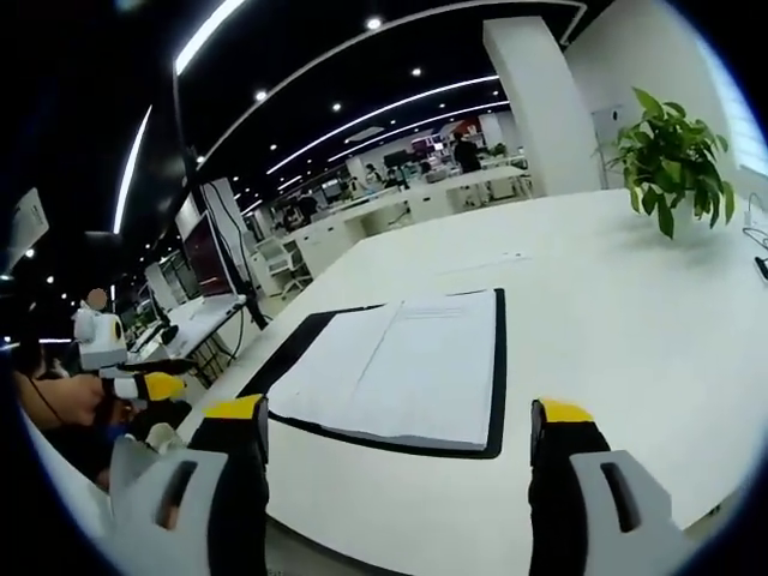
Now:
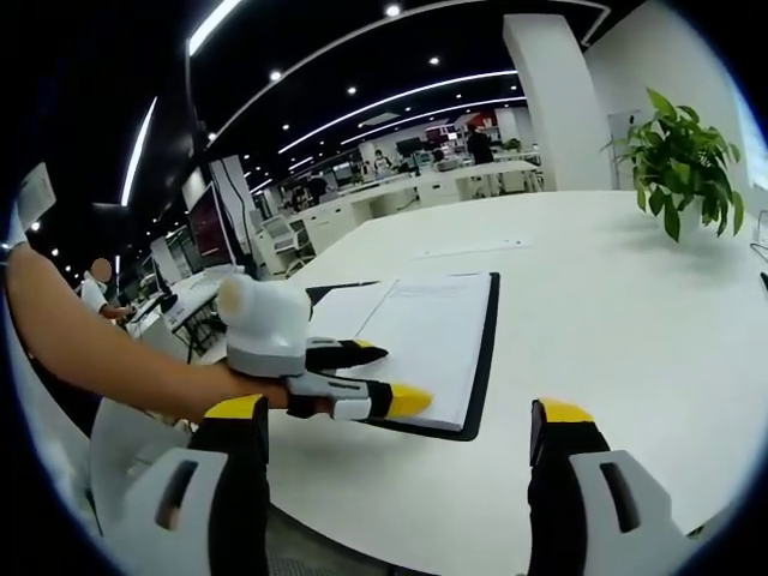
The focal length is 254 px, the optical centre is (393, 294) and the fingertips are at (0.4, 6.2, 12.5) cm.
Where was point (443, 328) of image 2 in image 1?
[455, 348]
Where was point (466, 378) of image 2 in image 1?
[484, 397]
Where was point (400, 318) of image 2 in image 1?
[410, 341]
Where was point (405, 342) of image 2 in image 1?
[418, 365]
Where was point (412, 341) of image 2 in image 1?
[425, 363]
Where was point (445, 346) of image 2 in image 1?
[460, 366]
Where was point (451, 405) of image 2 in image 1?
[472, 425]
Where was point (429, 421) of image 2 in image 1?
[451, 443]
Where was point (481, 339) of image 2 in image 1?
[494, 356]
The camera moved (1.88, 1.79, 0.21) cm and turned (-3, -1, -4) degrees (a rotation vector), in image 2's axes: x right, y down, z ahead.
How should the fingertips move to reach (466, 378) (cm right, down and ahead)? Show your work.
In image 1: (484, 397)
Lens distortion: too large to triangulate
Depth by eye ≈ 25.1 cm
Right of the camera ≈ 7.7 cm
Down from the camera ≈ 8.9 cm
Offset = (right, down, depth) - fingertips = (7.7, 8.9, 25.1) - (0.4, 6.2, 12.5) = (7.3, 2.7, 12.6) cm
Between the fingers? no
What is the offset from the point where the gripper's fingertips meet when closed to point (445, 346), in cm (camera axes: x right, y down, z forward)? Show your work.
In image 1: (460, 366)
Lens distortion: too large to triangulate
Depth by eye ≈ 30.5 cm
Right of the camera ≈ 6.4 cm
Down from the camera ≈ 6.4 cm
Offset = (right, down, depth) - fingertips = (6.4, 6.4, 30.5) - (0.4, 6.2, 12.5) = (6.0, 0.2, 18.0) cm
Between the fingers? no
